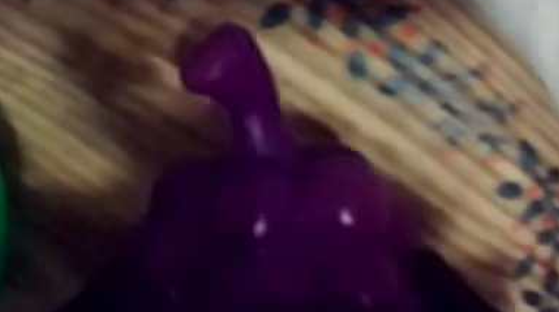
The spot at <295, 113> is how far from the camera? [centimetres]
13.4
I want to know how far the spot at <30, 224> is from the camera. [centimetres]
14.0
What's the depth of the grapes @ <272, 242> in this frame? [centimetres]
9.9
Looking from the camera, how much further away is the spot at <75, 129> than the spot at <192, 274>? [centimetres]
3.4
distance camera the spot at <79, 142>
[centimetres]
13.6
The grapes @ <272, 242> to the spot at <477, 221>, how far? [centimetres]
6.5
